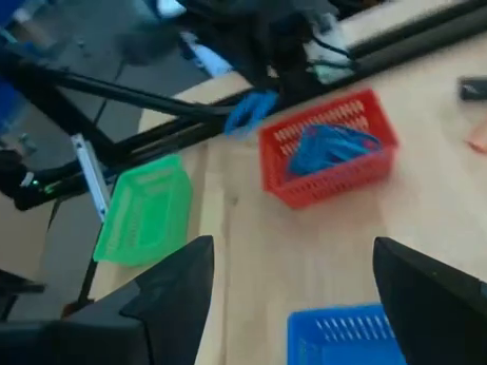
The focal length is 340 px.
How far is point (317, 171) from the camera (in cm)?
39.2
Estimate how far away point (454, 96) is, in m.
0.425
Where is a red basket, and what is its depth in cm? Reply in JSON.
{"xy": [354, 111], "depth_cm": 43.6}
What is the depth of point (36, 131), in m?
3.337
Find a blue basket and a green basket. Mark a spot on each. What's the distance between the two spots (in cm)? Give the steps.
Blue basket: at (343, 346), depth ~ 30.7 cm
Green basket: at (143, 232), depth ~ 51.1 cm
Gap across the image ~ 26.3 cm
Depth gap = 51.1 - 30.7 = 20.4 cm
Straight-line distance = sqrt(gap across the image**2 + depth gap**2) = sqrt(26.3**2 + 20.4**2) = 33.3 cm
